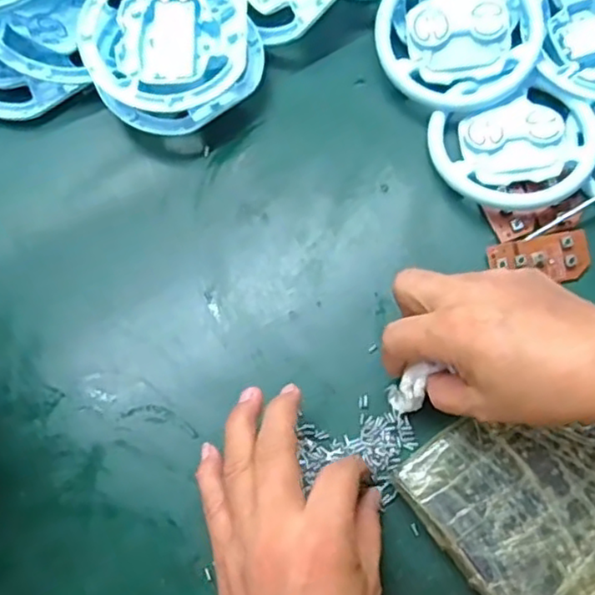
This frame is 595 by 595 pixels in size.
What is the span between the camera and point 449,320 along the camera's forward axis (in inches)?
11.65

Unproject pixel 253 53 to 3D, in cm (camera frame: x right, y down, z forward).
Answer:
(-2.6, -15.3, 44.0)

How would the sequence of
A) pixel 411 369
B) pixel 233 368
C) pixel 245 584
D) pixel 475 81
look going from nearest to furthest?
pixel 245 584 < pixel 411 369 < pixel 233 368 < pixel 475 81

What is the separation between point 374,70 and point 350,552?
1.030 feet

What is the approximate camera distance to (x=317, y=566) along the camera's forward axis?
10.81 inches

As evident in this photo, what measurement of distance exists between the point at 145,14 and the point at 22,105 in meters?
0.099

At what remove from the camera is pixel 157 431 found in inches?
15.10

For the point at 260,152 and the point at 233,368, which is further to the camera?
the point at 260,152

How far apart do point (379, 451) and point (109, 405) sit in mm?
161

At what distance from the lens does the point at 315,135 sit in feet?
1.470

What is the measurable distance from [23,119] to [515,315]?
34.2 cm

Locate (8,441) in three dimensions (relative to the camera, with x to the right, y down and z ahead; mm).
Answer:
(-166, 86, 390)

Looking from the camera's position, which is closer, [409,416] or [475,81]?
[409,416]

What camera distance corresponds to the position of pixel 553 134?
409 millimetres

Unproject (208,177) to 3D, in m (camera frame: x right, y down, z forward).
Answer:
(-0.055, -0.074, 0.437)

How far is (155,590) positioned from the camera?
352 millimetres

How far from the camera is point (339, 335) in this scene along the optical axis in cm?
39.3

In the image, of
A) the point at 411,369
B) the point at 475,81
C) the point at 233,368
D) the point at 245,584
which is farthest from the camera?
the point at 475,81

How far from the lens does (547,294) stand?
0.997 ft

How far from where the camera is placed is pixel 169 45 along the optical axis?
0.434 m

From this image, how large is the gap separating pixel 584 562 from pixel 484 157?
246mm

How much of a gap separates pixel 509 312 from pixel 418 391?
0.251 ft
